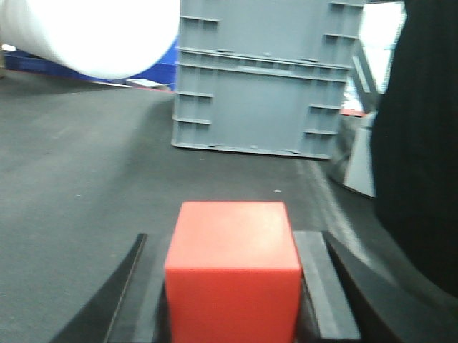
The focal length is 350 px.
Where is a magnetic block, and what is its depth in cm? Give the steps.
Position in the image: (233, 264)
Edges: (164, 272), (301, 272)
Size in the image = 301 - 164 = 137 px
Real size ≈ 3.3 cm
Depth = focal length * real size / size in the image = 350 * 3.3 / 137 = 8.4 cm
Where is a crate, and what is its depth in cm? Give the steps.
Position in the image: (257, 93)
Edges: (176, 97), (338, 114)
Size in the image = sqrt((338 - 176)^2 + (114 - 97)^2) = 163 px
Real size ≈ 38.1 cm
Depth = focal length * real size / size in the image = 350 * 38.1 / 163 = 81.8 cm
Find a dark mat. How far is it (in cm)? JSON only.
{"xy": [86, 179], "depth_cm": 65.9}
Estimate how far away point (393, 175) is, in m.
0.436
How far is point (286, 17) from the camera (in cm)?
76.6
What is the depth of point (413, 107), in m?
0.401
